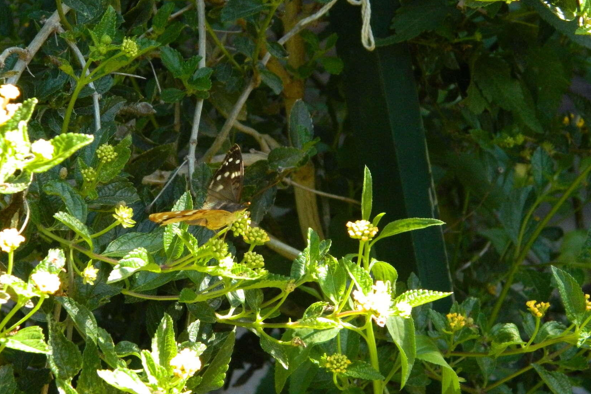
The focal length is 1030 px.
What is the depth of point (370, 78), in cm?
67.8
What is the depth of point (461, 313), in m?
0.612
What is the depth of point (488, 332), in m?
0.612
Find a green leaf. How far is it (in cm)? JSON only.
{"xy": [403, 343], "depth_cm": 52.9}
